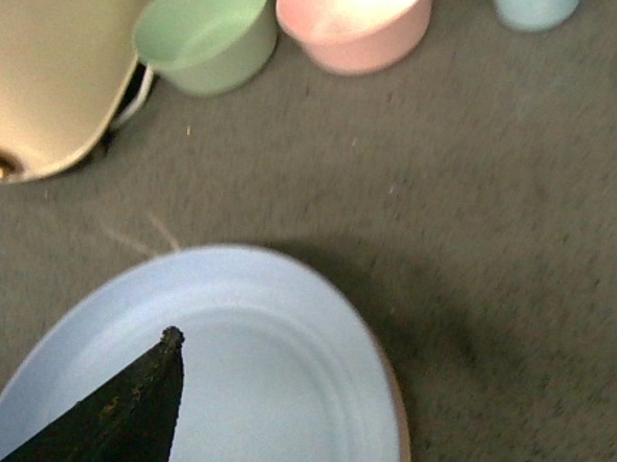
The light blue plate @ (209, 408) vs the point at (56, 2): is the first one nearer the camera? Yes.
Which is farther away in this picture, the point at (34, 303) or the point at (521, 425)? The point at (34, 303).
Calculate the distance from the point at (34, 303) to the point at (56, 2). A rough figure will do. Roughly 22 cm.
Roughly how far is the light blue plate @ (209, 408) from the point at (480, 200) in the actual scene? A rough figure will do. Roughly 19 cm.
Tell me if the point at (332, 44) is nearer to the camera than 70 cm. Yes.
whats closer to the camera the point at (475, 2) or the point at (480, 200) The point at (480, 200).
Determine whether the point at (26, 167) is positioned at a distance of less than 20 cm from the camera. No.
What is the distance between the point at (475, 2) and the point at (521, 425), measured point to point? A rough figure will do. Roughly 31 cm.
